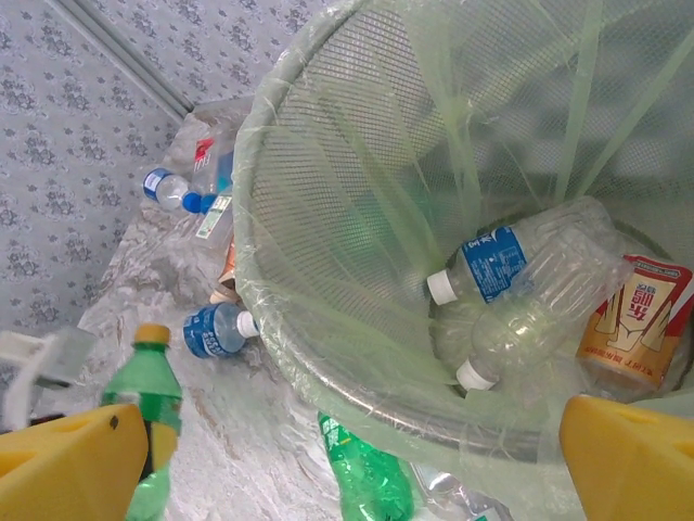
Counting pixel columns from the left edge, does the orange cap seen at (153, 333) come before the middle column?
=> yes
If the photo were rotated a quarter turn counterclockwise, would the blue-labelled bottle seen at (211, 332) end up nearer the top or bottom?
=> bottom
